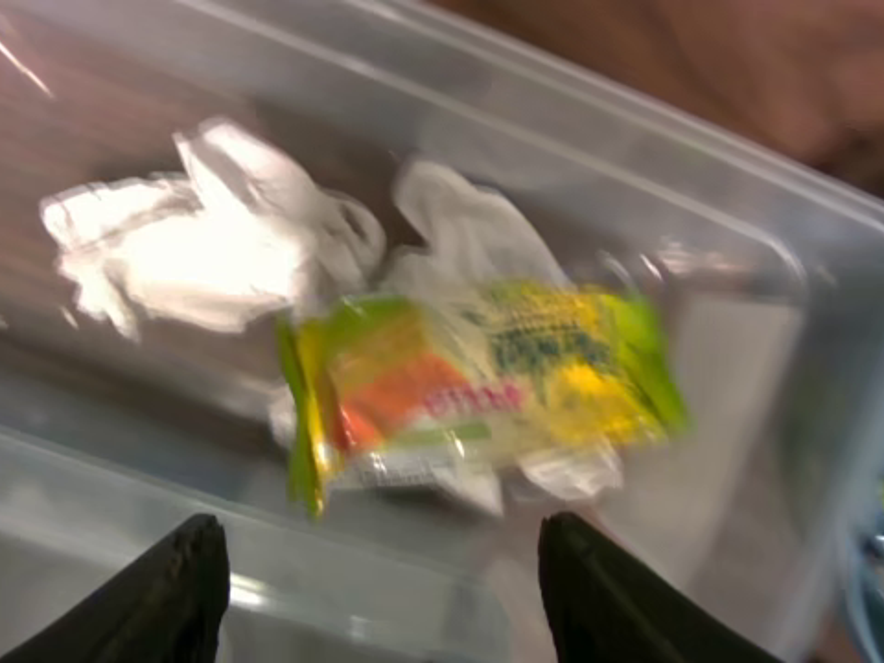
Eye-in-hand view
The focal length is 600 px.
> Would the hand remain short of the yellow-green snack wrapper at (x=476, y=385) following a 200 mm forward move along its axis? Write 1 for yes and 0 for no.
0
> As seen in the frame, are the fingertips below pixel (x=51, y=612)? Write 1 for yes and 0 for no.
0.
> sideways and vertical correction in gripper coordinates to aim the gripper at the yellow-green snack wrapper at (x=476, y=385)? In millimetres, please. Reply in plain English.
Move 30 mm right and 23 mm down.
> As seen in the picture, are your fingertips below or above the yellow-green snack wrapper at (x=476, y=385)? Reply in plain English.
In the picture, the fingertips are below the yellow-green snack wrapper at (x=476, y=385).
